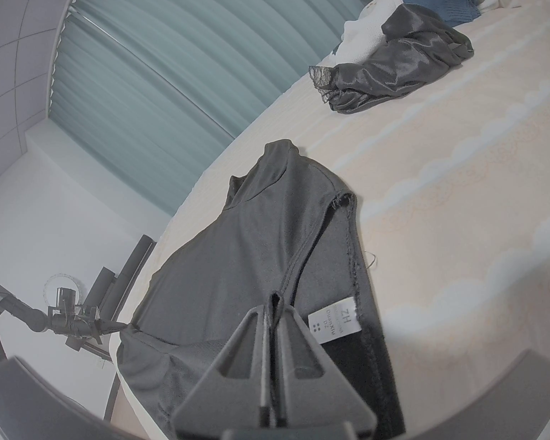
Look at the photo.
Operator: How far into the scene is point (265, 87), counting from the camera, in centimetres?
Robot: About 122 cm.
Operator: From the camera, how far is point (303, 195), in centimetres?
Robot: Approximately 18 cm.
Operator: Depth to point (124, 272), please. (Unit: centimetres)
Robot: It's roughly 172 cm from the lens.
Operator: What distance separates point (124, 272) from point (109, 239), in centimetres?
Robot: It comes to 47 cm.
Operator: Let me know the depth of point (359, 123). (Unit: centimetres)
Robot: Point (359, 123) sits about 20 cm away.
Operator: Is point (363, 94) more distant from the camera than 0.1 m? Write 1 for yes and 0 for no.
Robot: 1
